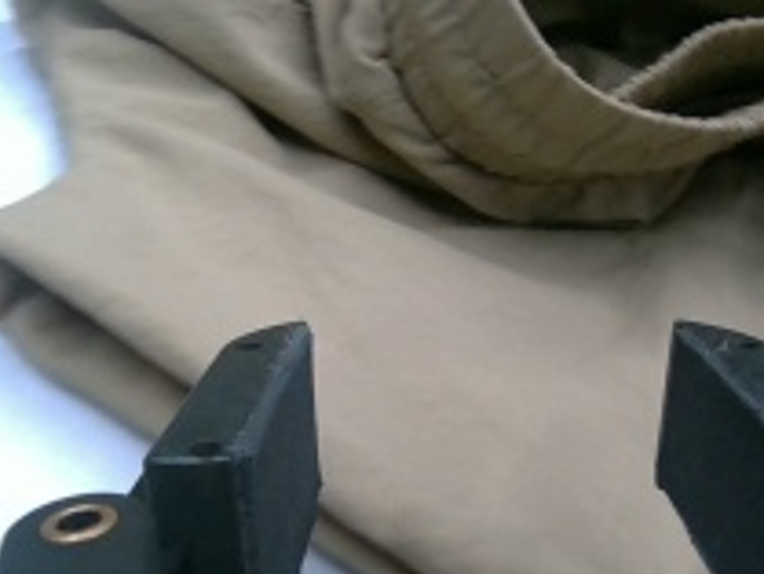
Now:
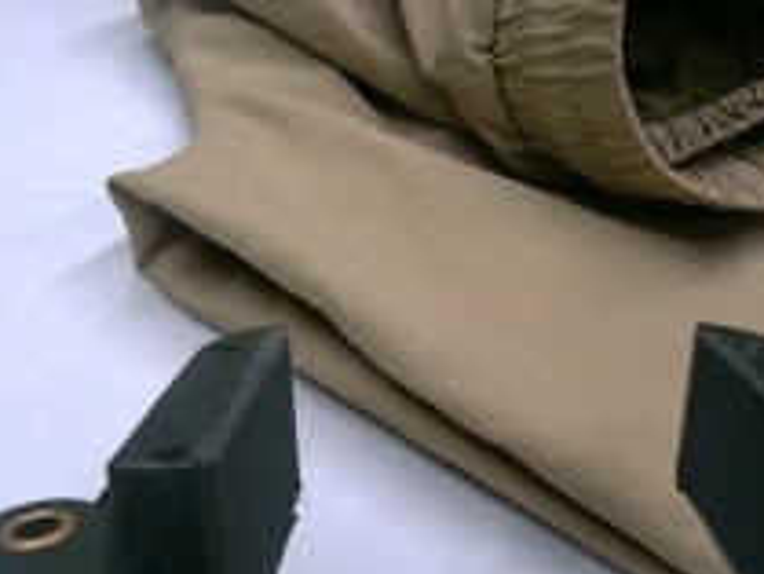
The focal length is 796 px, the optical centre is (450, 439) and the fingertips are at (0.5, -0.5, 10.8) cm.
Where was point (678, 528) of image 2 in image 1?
out of view
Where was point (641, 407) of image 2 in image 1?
[550, 492]
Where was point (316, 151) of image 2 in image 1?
[202, 191]
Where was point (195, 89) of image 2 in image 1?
[68, 114]
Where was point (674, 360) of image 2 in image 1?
[586, 435]
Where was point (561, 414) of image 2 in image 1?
[461, 512]
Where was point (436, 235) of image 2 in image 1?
[333, 292]
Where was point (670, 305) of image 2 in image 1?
[587, 371]
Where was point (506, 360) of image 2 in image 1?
[407, 438]
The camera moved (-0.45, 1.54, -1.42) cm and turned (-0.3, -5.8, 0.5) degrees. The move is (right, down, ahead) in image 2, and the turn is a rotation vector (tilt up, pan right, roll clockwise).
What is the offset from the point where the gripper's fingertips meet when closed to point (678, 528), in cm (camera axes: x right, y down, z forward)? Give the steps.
Same point in image 1: out of view, so can't triangulate
Depth: about 14.2 cm
Right of the camera = (x - centre x) * depth / focal length = (678 - 450) * 14.2 / 796 = 4.1 cm
Down from the camera = (y - centre y) * depth / focal length = (528 - 439) * 14.2 / 796 = 1.6 cm
From the fingertips = (right, down, depth) - fingertips = (4.1, 1.6, 14.2) - (0.5, -0.5, 10.8) = (3.6, 2.1, 3.4) cm
Between the fingers? no
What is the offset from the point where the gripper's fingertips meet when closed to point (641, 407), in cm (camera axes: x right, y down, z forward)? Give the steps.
Same point in image 1: (550, 492)
Lens distortion: small
Without the rotation = (550, 492) rotated by (0.3, 5.8, -0.5) degrees = (634, 487)
Disparity in y = 487 - 407 = 80 px
Pixels from centre = 487 - 439 = 48 px
Depth = (focal length * move down - pixels from centre * move ahead) / disparity = (796 * 1.54 - 48 * (-1.42)) / 80 = (1225.84 - (-68.16)) / 80 = 1294 / 80 = 16.2 cm
Right of the camera = (x - centre x) * depth / focal length = (641 - 450) * 16.2 / 796 = 3.9 cm
Down from the camera = (y - centre y) * depth / focal length = (407 - 439) * 16.2 / 796 = -0.7 cm
From the fingertips = (right, down, depth) - fingertips = (3.9, -0.7, 16.2) - (0.5, -0.5, 10.8) = (3.4, -0.2, 5.4) cm
Between the fingers? no
